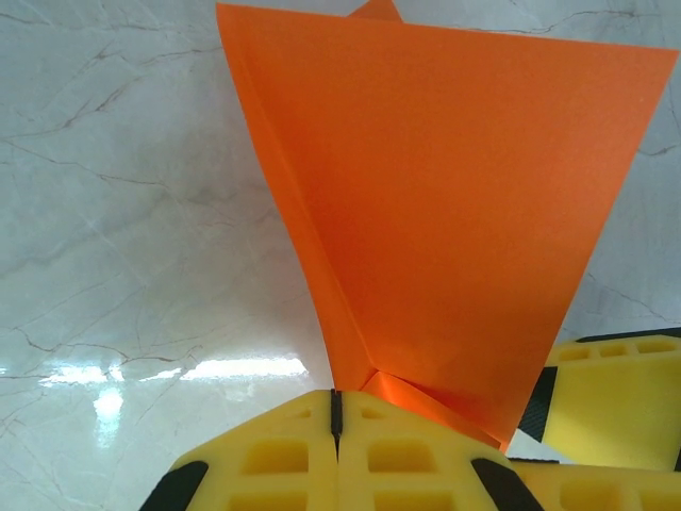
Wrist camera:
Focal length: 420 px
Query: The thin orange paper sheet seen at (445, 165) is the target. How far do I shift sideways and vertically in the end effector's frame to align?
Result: Right by 2.9 centimeters, up by 4.6 centimeters
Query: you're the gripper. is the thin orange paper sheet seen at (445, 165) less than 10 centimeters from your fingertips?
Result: Yes
